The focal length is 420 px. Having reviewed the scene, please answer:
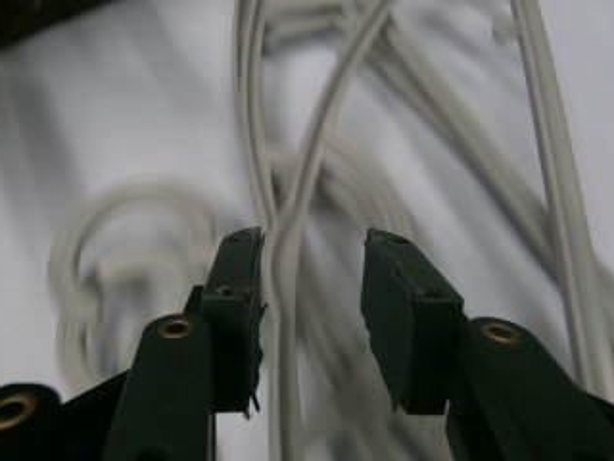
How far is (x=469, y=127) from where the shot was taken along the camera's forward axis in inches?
8.21

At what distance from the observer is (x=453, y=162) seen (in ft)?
0.657

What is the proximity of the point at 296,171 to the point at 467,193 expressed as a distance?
0.077 m

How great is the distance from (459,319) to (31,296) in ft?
0.599

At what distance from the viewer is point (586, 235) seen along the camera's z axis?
0.589 feet

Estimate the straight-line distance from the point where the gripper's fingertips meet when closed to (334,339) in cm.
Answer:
6.2

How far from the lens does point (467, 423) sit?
0.067 m

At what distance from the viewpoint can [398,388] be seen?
8.1 centimetres

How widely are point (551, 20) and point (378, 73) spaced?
10.1cm

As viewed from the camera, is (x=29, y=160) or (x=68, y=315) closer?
(x=68, y=315)

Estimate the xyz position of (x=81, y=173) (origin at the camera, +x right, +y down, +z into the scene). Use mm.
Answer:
(-117, -29, 206)

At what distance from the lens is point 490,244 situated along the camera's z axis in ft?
0.598

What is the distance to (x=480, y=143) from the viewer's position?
204 mm

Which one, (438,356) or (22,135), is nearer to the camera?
(438,356)

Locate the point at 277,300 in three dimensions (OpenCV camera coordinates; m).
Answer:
(-0.012, 0.028, 0.163)

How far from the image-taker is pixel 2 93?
23.5 centimetres

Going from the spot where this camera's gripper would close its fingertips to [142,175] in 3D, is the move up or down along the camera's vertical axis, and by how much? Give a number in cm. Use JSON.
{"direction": "up", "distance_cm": 3.6}

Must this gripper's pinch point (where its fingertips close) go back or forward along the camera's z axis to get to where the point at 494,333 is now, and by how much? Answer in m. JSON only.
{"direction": "back", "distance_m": 0.039}

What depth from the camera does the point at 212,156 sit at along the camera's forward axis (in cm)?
20.8

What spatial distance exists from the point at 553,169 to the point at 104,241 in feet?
0.682

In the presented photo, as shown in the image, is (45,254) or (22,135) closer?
(45,254)

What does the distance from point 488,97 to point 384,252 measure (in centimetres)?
16.2

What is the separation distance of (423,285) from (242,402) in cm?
4.0

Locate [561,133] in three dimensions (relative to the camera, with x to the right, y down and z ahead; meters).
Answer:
(0.119, -0.045, 0.205)

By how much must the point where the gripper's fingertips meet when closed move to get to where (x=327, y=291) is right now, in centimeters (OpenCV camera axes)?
(0.9, 1.6, 6.1)

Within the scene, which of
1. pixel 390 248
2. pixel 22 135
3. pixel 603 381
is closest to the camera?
pixel 390 248

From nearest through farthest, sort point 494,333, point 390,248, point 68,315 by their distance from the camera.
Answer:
point 494,333, point 390,248, point 68,315
